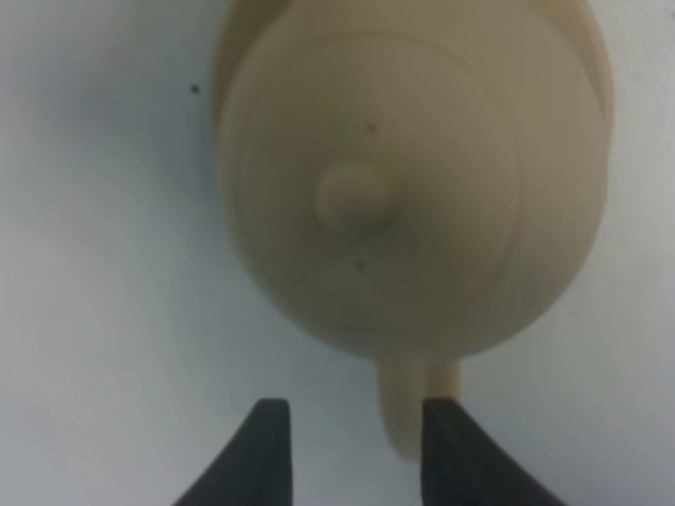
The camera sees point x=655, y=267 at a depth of 18 centimetres.
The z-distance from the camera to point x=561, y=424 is 20 centimetres.
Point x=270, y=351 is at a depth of 21 centimetres.
